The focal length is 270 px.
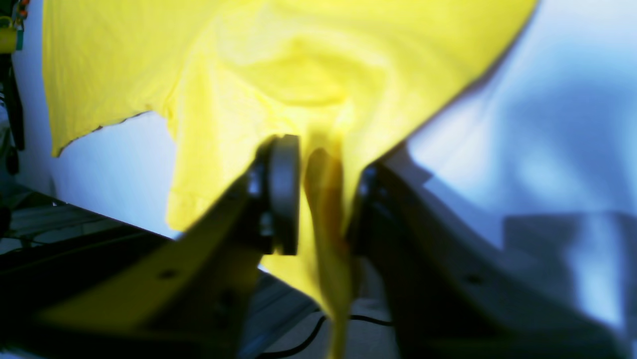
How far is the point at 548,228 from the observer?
9.3 cm

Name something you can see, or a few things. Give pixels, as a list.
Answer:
- yellow-orange cloth [299, 74]
